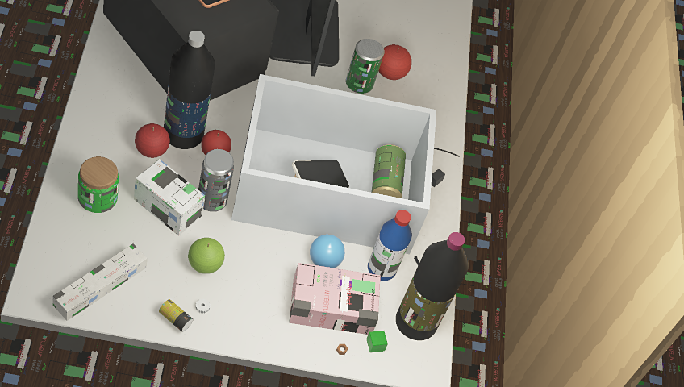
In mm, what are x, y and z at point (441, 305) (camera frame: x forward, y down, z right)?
(2325, 214, 191)

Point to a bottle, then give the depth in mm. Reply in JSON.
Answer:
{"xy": [189, 93], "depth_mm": 2446}

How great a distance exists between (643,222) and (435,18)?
0.88m

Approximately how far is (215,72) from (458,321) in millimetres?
1019

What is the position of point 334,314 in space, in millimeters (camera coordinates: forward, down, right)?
(2364, 235, -15)

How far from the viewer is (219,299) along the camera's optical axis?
2.40 m

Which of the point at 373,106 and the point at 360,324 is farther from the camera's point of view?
the point at 373,106

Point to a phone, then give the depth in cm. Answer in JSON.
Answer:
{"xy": [321, 172], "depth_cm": 256.6}

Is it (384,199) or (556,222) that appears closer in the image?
(384,199)

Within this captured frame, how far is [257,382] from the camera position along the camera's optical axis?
299.3cm

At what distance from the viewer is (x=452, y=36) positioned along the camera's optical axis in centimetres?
294.0

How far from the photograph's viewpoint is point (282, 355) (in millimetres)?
2361

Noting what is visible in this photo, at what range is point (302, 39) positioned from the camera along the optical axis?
2830 millimetres

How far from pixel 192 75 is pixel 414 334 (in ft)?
2.23

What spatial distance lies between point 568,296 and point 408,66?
632mm

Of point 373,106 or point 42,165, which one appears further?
point 42,165

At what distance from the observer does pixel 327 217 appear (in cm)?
247.3

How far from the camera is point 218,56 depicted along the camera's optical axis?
2.57 metres

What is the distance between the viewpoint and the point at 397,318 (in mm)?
2441
